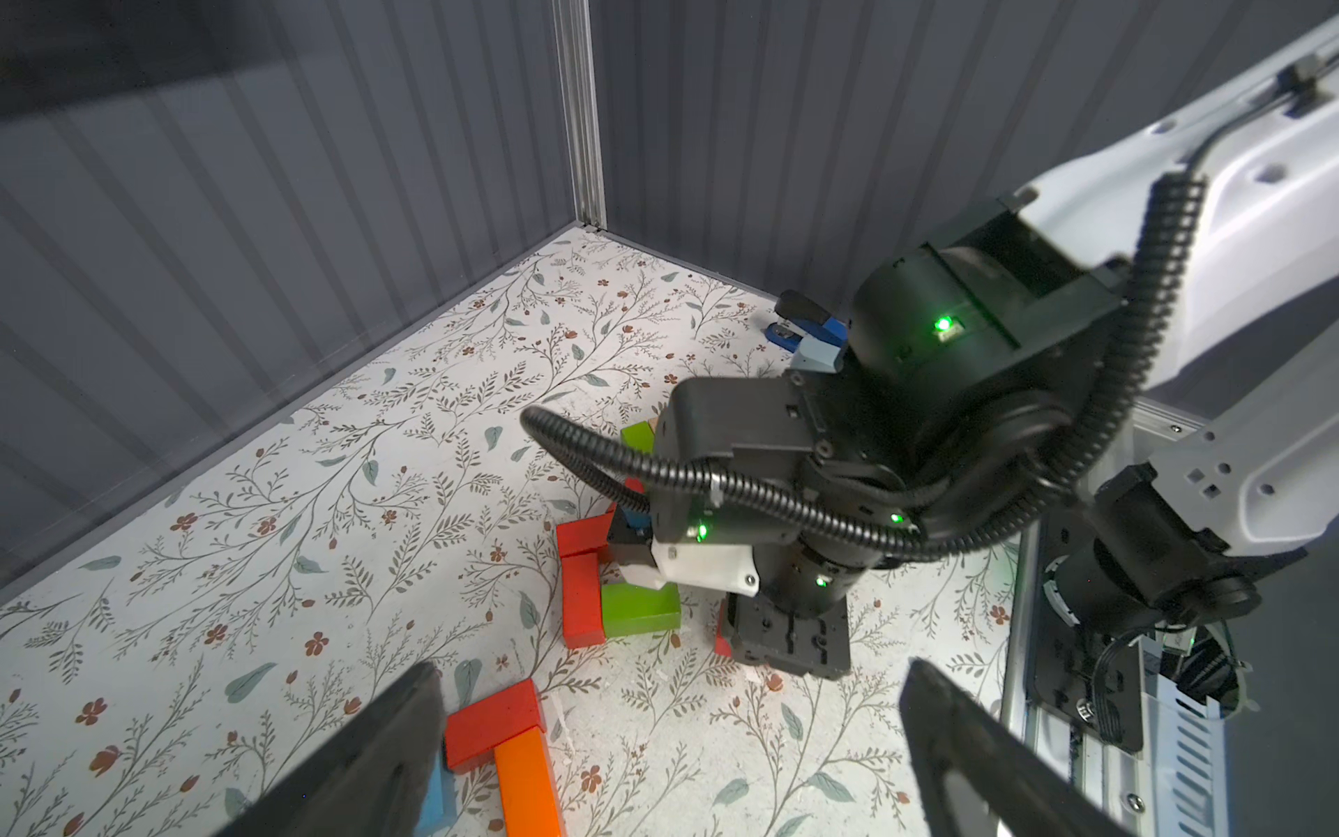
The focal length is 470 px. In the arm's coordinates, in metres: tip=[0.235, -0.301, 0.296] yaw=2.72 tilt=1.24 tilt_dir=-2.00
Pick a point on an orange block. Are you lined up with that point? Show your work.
Orange block: at (518, 786)
Spot straight below the gripper: (661, 834)
Gap right in the picture ≈ -0.088 m
Gap up in the picture ≈ 0.018 m
Picture right, in the arm's axes = (cos(yaw), sin(yaw)) = (cos(2.72), sin(2.72)) = (-0.912, 0.409)
Picture up, in the arm's axes = (-sin(yaw), cos(yaw)) = (-0.409, -0.912)
Move = gap right · picture right + gap up · picture up = -0.088 · (-0.912, 0.409) + 0.018 · (-0.409, -0.912) = (0.073, -0.052) m
Target = tip + move = (0.235, -0.301) + (0.073, -0.052) = (0.308, -0.353) m
Length of the move = √(0.073² + (-0.052)²) = 0.090 m
Lined up (within 0.02 m)? 0.090 ≥ 0.02, so no
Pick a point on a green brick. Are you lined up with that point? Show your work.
Green brick: at (634, 608)
Spot straight below the gripper: (661, 834)
Gap right in the picture ≈ -0.022 m
Gap up in the picture ≈ 0.123 m
Picture right, in the arm's axes = (cos(yaw), sin(yaw)) = (cos(2.72), sin(2.72)) = (-0.912, 0.409)
Picture up, in the arm's axes = (-sin(yaw), cos(yaw)) = (-0.409, -0.912)
Move = gap right · picture right + gap up · picture up = -0.022 · (-0.912, 0.409) + 0.123 · (-0.409, -0.912) = (-0.030, -0.121) m
Target = tip + move = (0.235, -0.301) + (-0.030, -0.121) = (0.205, -0.422) m
Length of the move = √((-0.030)² + (-0.121)²) = 0.125 m
Lined up (within 0.02 m)? 0.125 ≥ 0.02, so no
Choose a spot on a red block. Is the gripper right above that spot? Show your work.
Red block: at (583, 617)
Spot straight below the gripper: (661, 834)
Gap right in the picture ≈ -0.061 m
Gap up in the picture ≈ 0.116 m
Picture right, in the arm's axes = (cos(yaw), sin(yaw)) = (cos(2.72), sin(2.72)) = (-0.912, 0.409)
Picture up, in the arm's axes = (-sin(yaw), cos(yaw)) = (-0.409, -0.912)
Move = gap right · picture right + gap up · picture up = -0.061 · (-0.912, 0.409) + 0.116 · (-0.409, -0.912) = (0.008, -0.131) m
Target = tip + move = (0.235, -0.301) + (0.008, -0.131) = (0.243, -0.432) m
Length of the move = √(0.008² + (-0.131)²) = 0.131 m
Lined up (within 0.02 m)? 0.131 ≥ 0.02, so no
